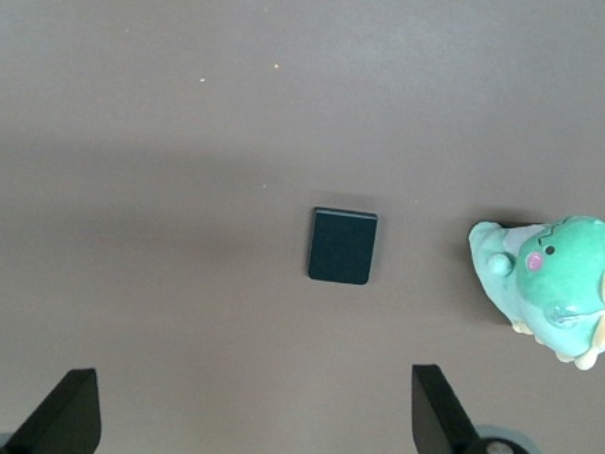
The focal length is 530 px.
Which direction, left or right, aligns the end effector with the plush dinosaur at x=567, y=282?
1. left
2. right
2

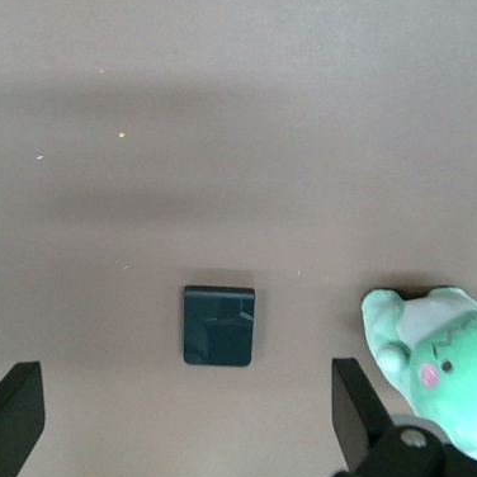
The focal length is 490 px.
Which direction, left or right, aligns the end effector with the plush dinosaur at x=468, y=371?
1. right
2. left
1

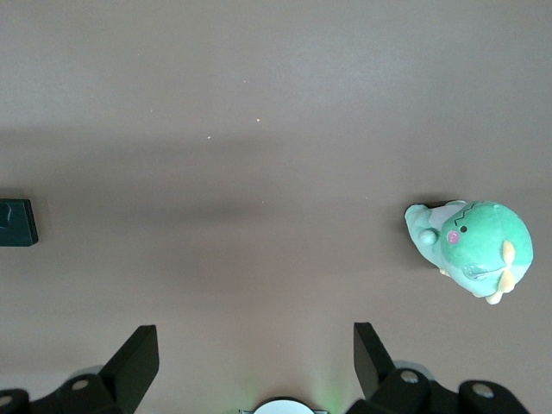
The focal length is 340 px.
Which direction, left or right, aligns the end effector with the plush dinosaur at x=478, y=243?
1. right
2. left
1

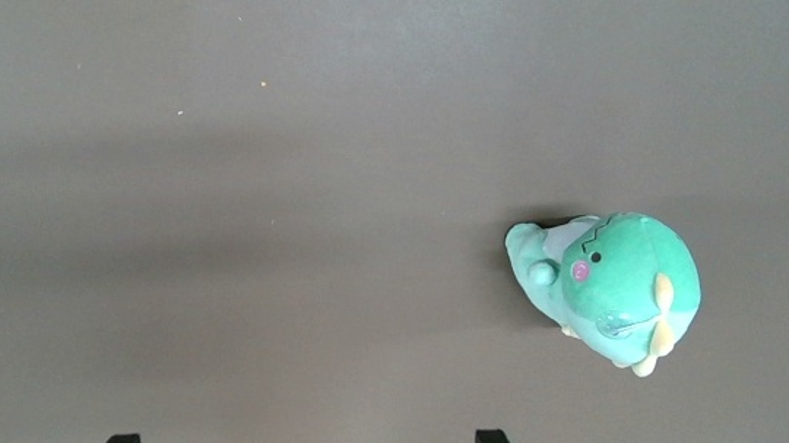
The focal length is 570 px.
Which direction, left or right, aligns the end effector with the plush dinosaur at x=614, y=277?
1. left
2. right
2

